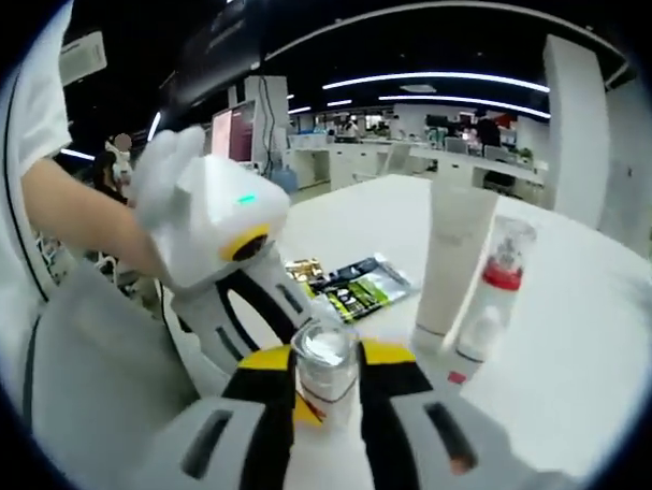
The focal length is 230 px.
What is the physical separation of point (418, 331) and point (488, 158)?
3.779 metres

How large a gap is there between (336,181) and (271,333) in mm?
2966

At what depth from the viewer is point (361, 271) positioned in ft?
1.226

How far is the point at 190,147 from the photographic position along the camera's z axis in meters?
0.085

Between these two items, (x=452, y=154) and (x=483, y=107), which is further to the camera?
(x=483, y=107)

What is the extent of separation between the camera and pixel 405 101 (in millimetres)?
4493

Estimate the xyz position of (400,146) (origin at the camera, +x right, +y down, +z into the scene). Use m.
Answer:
(0.677, -0.900, 1.846)

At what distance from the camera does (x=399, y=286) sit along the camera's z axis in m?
0.332

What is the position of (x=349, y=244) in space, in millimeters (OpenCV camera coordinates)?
(49, -1, 470)

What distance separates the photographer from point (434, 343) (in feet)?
0.705

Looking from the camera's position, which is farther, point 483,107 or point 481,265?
point 483,107

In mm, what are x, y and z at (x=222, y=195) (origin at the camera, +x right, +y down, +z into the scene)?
(-44, -21, 88)

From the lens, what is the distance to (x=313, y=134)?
11.124ft

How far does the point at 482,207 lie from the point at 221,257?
7.11 inches

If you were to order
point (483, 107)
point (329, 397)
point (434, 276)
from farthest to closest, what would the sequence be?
point (483, 107)
point (434, 276)
point (329, 397)

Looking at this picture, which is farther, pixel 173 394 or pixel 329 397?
pixel 173 394

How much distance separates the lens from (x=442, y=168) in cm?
204.1

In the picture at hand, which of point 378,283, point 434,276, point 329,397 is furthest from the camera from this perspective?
point 378,283

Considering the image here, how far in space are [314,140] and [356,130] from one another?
1.810m

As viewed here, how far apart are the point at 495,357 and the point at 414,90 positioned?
586.0 centimetres

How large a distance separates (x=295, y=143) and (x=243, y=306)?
368.0 cm

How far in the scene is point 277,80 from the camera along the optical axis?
12.529 ft

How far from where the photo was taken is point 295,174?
3.584m
